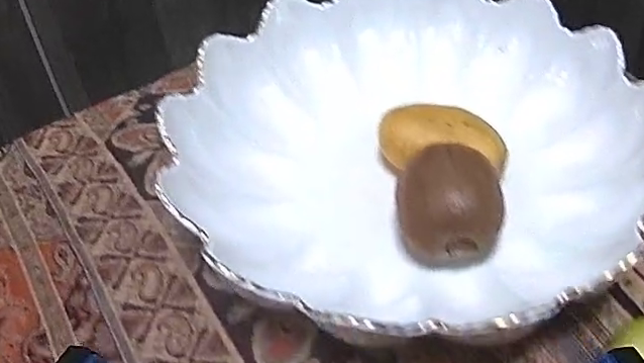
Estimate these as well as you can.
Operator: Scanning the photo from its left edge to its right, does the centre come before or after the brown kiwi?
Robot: before
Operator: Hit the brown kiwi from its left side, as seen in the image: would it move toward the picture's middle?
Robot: no
